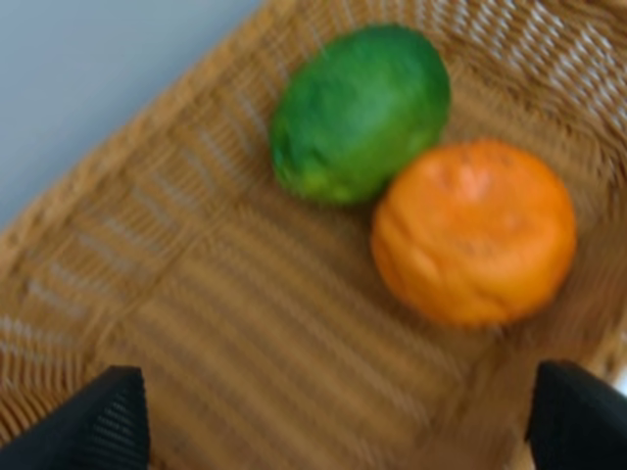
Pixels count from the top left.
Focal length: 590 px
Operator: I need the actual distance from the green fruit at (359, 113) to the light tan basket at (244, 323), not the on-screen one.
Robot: 9.9 centimetres.
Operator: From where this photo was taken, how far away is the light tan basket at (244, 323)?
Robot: 24.8 centimetres.
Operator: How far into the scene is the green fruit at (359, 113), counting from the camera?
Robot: 21.2 centimetres.
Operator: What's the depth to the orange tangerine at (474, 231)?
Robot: 20.2 centimetres.
